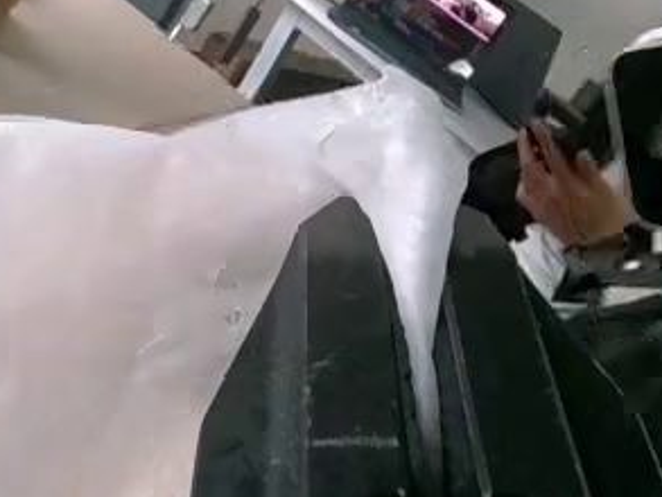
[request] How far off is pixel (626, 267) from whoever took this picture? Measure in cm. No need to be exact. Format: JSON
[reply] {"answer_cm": 17}
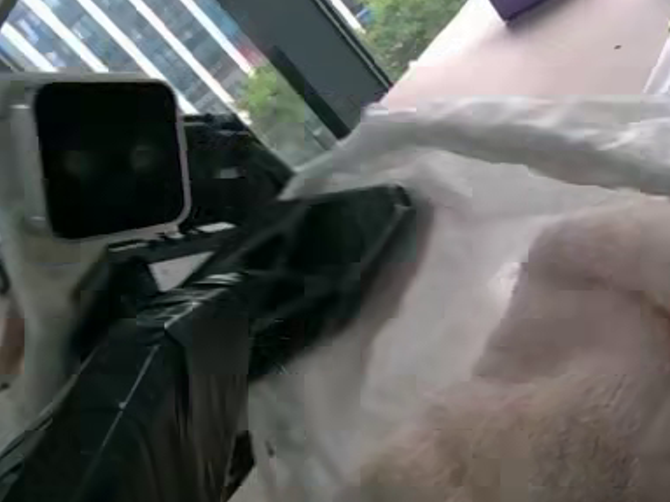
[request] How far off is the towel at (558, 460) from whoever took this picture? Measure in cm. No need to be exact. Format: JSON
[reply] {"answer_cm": 10}
